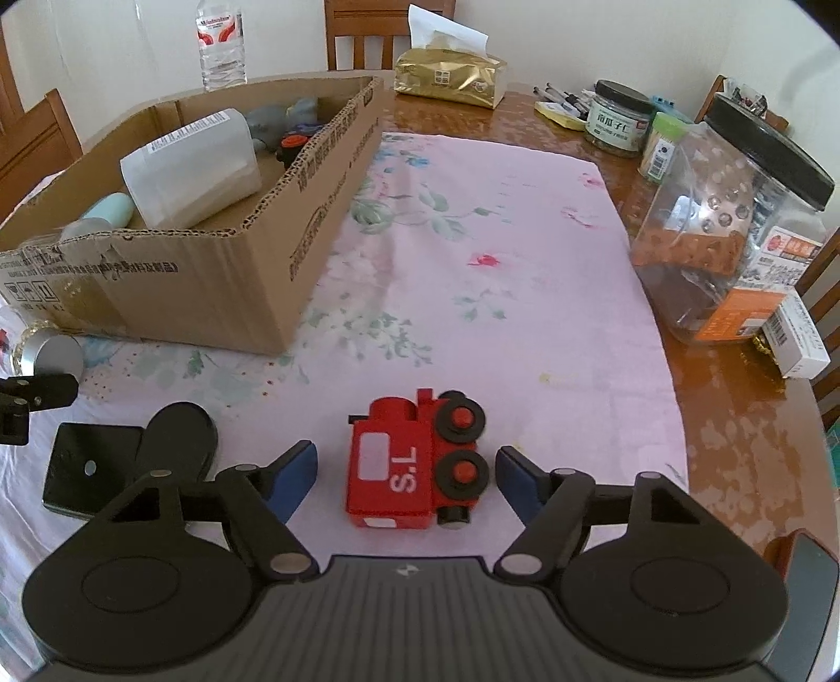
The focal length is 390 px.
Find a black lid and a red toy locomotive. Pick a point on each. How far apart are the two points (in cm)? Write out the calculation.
Black lid: at (613, 91), depth ≈ 29.8 cm
Red toy locomotive: at (415, 462), depth ≈ 12.5 cm
Offset across the image ≈ 38.6 cm
Depth offset = 29.8 − 12.5 = 17.3 cm
Straight-line distance = √(offset across the image² + depth offset²) = √(38.6² + 17.3²) = 42.3 cm
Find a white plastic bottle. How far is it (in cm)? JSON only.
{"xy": [231, 57], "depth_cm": 36.6}
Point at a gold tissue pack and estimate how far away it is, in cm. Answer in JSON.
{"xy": [427, 72], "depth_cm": 38.2}
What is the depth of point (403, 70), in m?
0.389
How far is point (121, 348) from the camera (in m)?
0.188
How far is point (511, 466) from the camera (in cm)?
11.8
